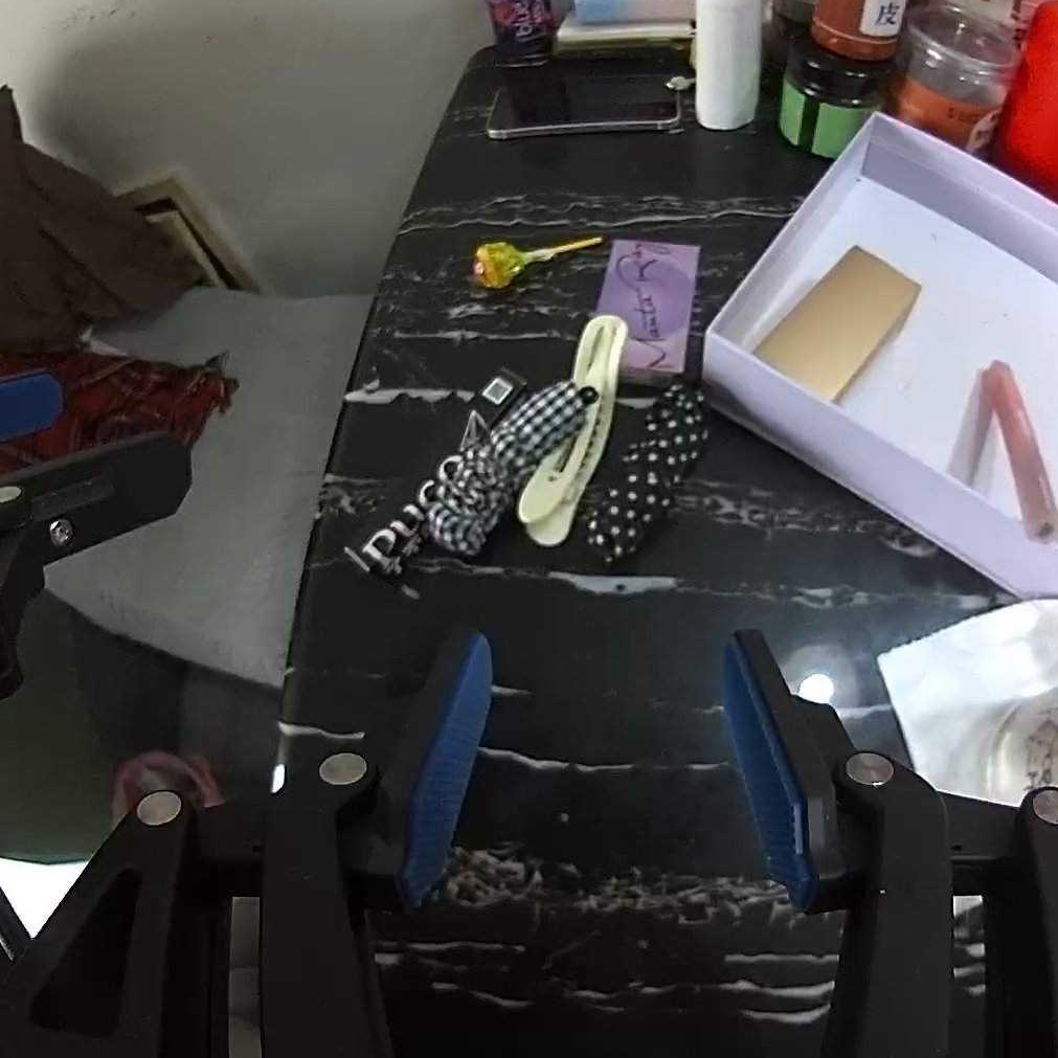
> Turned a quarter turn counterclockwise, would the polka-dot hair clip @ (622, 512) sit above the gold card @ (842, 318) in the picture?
no
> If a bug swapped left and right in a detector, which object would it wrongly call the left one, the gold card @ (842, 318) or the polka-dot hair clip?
the gold card
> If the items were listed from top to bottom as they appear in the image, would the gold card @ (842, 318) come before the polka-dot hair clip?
yes
